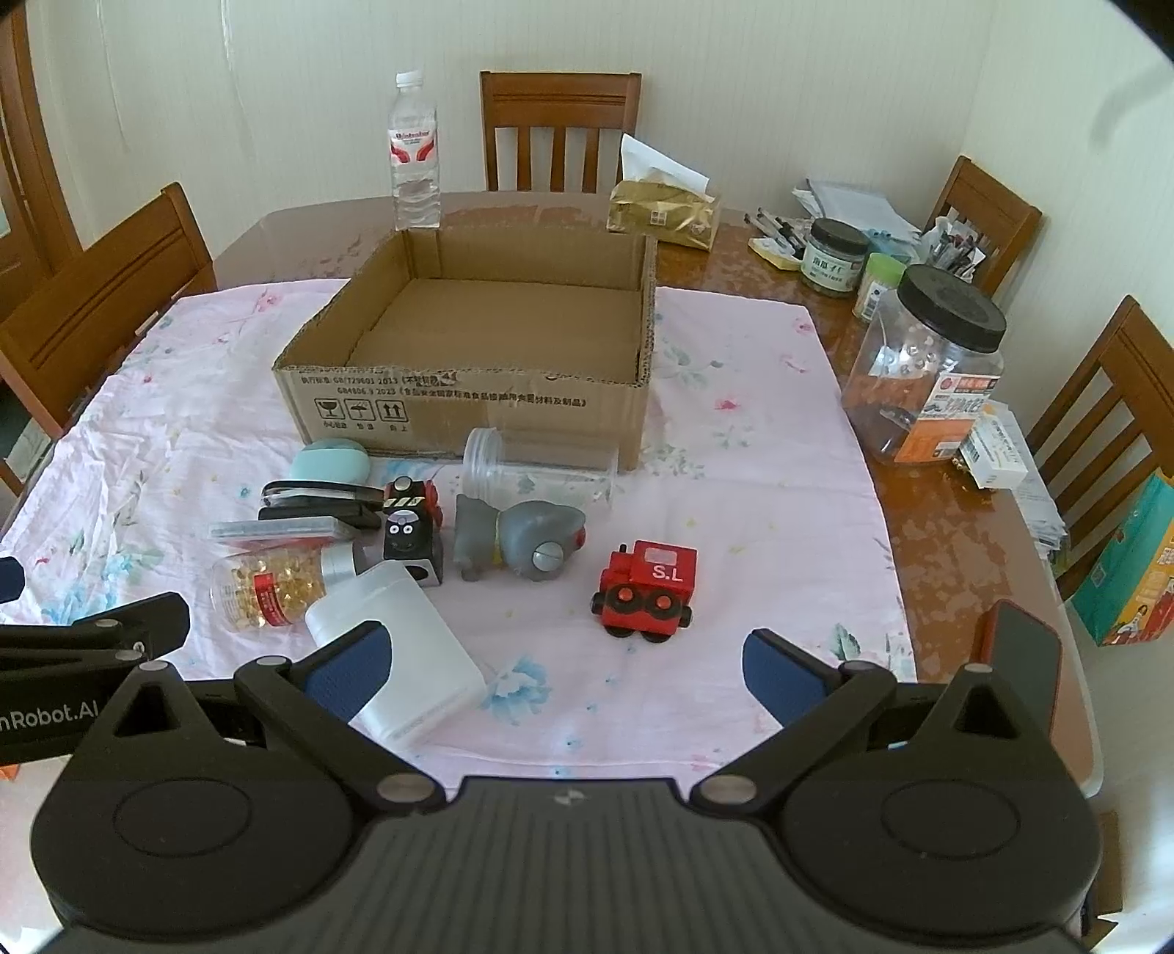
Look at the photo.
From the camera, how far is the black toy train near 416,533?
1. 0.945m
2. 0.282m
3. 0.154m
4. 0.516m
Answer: 2.
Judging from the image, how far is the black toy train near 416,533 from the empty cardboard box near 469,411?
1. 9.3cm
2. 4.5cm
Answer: 1.
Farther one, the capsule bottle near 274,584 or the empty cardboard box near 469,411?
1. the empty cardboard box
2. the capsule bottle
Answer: 1.
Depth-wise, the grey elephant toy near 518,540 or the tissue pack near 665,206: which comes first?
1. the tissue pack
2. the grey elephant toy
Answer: 2.
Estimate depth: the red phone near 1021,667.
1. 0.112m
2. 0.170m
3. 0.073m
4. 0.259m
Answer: 4.
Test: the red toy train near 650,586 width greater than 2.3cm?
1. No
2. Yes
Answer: 2.
